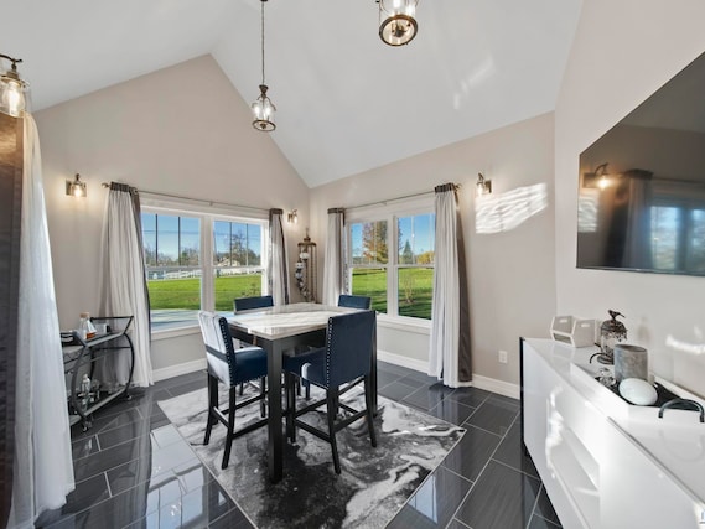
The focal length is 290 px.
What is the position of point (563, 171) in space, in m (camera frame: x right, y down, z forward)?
(1.75, -0.77, 2.42)

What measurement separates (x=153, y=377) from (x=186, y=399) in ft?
2.25

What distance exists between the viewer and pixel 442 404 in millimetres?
2763

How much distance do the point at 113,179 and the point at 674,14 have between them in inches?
172

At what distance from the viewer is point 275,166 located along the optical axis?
456 centimetres

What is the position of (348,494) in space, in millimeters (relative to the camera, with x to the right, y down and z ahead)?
(-19, 1338, 1706)

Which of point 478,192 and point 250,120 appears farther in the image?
point 250,120

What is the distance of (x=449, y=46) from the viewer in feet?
8.40

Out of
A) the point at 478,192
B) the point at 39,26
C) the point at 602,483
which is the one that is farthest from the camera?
the point at 478,192

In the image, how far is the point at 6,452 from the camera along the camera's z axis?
1.35 m

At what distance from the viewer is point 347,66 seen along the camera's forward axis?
3.12 metres

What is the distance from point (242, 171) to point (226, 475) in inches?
141

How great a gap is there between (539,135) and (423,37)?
54.1 inches

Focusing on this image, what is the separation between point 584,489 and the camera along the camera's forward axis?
1.28 metres

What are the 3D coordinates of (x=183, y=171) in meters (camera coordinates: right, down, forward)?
(-2.05, -1.13, 3.62)

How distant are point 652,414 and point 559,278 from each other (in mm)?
1712

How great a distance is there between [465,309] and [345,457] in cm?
187

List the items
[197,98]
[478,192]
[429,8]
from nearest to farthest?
[429,8]
[478,192]
[197,98]

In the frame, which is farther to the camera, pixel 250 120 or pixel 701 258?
pixel 250 120

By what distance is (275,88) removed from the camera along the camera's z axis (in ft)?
12.4

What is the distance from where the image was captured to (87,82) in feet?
9.14

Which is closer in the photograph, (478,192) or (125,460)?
(125,460)

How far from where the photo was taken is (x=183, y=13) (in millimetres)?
2715
